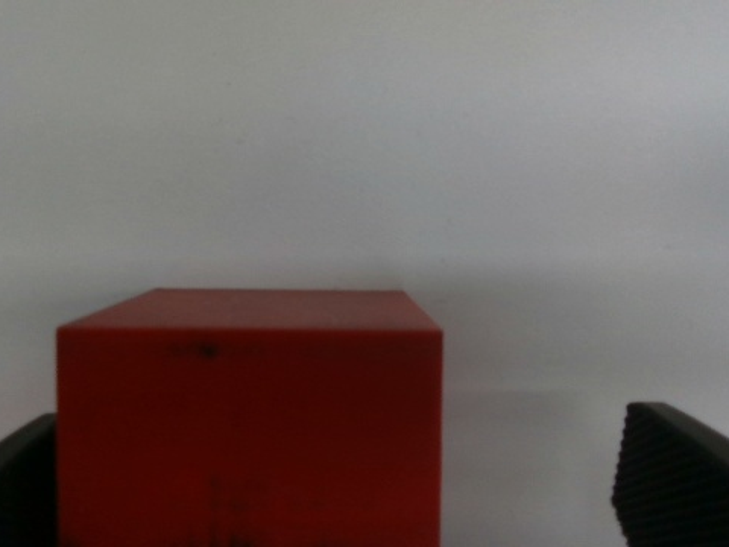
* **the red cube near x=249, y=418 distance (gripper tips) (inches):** 1.3
